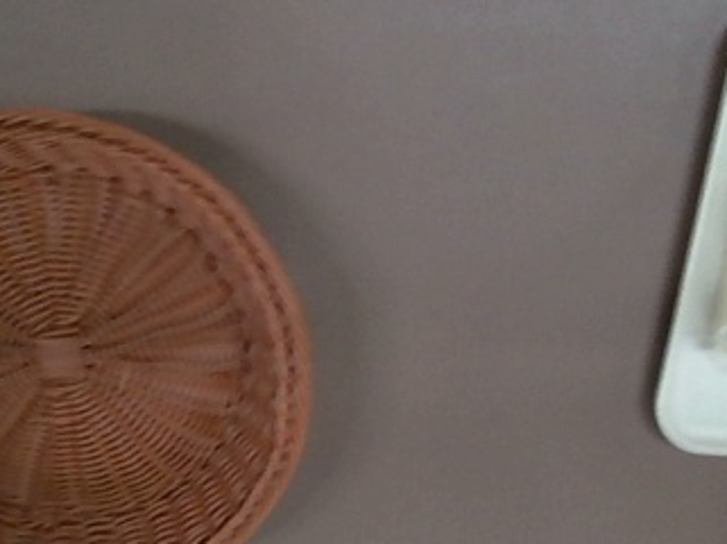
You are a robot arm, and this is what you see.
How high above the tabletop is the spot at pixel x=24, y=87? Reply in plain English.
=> The spot at pixel x=24, y=87 is 0 mm above the tabletop.
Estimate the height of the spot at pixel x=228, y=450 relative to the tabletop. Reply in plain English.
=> Measured up from the tabletop, the spot at pixel x=228, y=450 is at 23 mm.
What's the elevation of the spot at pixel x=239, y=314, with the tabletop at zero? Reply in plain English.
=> The spot at pixel x=239, y=314 is 19 mm above the tabletop.
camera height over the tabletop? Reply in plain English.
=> The camera is 496 mm above the tabletop.
